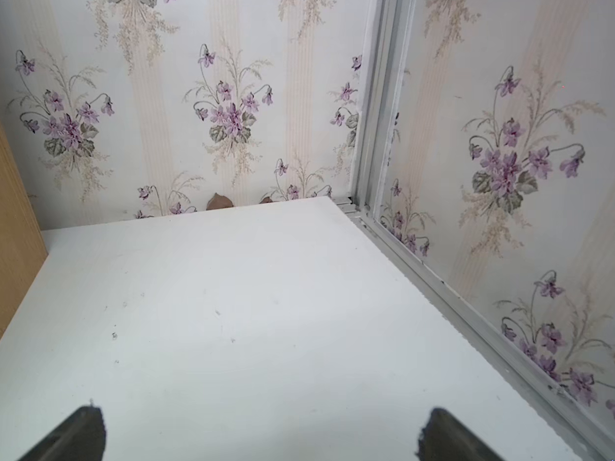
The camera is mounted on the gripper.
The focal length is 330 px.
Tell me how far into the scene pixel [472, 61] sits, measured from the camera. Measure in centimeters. 40.9
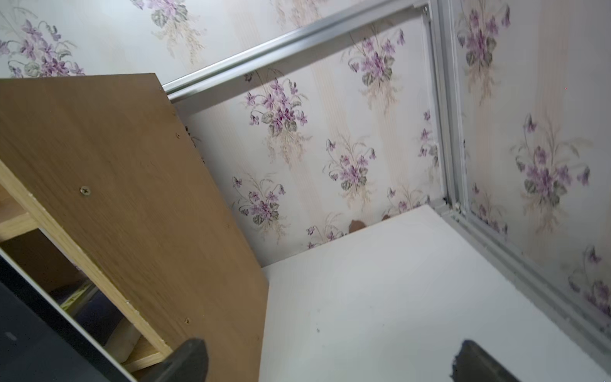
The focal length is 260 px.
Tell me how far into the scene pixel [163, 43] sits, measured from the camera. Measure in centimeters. 49.2
